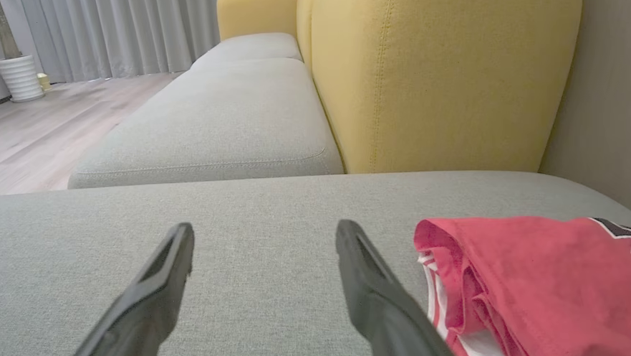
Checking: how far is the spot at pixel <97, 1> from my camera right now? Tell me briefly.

Looking through the camera, the spot at pixel <97, 1> is about 335.1 cm away.

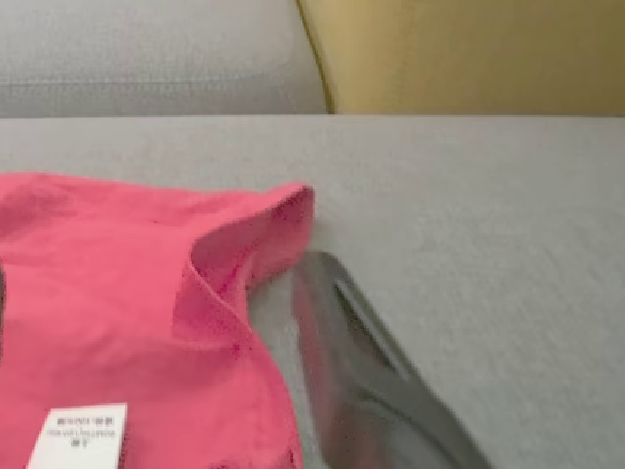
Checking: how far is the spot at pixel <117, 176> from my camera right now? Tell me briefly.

Looking through the camera, the spot at pixel <117, 176> is about 35.8 cm away.

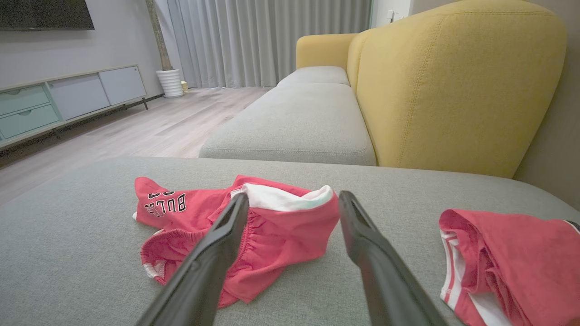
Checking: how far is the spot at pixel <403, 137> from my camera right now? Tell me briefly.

Looking through the camera, the spot at pixel <403, 137> is about 54.9 cm away.

